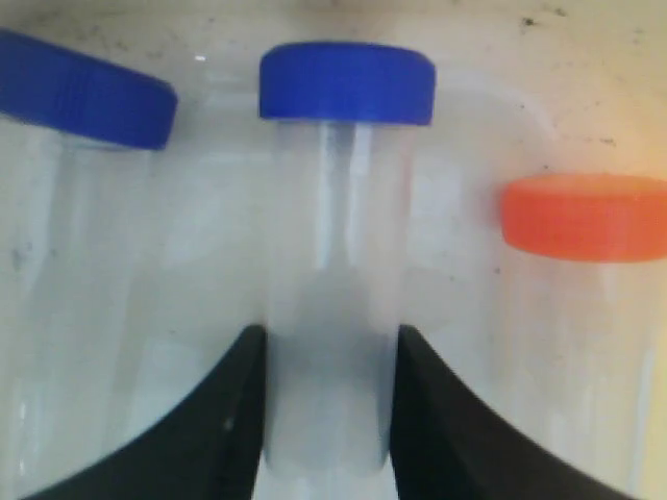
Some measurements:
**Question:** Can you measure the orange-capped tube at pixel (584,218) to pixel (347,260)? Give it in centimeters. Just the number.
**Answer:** 4.6

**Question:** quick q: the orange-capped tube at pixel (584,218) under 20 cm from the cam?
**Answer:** Yes.

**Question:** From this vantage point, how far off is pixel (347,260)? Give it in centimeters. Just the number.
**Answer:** 9.8

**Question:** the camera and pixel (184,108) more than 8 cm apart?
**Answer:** Yes.

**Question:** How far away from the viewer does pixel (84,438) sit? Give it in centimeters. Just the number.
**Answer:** 12.4

